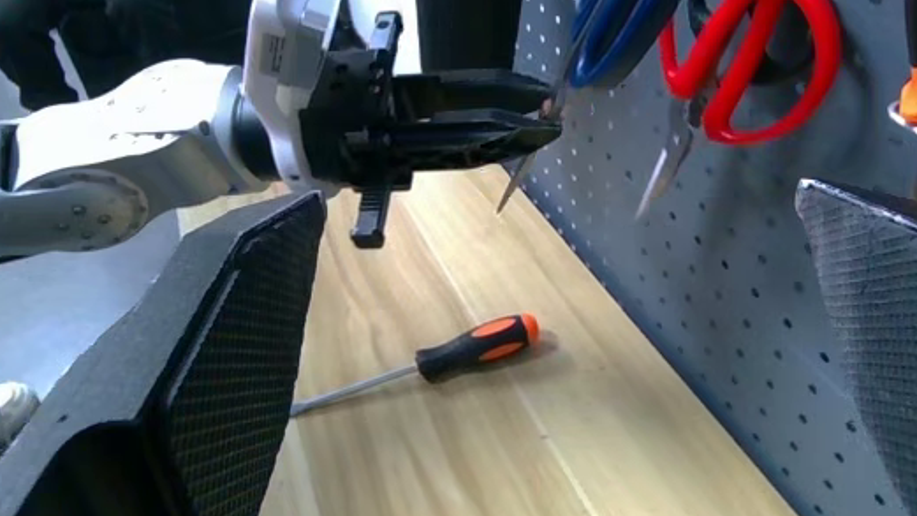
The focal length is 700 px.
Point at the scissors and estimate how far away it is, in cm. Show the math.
Pixel: (706, 99)
Endpoints: (661, 62), (809, 116)
Apparent span = sqrt((809 - 661)**2 + (116 - 62)**2) = 158 px
Actual span ~ 6.6 cm
Depth = focal length * actual span / apparent span = 700 * 6.6 / 158 = 29.2 cm
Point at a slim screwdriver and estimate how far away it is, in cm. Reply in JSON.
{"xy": [495, 340], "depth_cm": 45.8}
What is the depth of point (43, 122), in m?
0.320
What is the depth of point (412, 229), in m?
0.580
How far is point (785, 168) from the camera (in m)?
0.320
